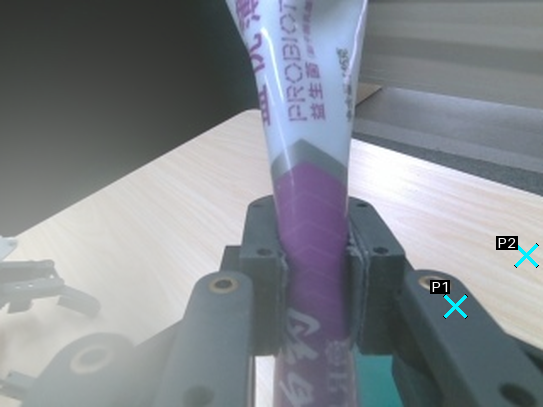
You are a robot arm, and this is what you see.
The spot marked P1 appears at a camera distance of 6.4 centimeters.
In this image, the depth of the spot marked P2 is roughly 32.8 centimeters.
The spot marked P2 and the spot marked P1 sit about 33.1 centimeters from each other.
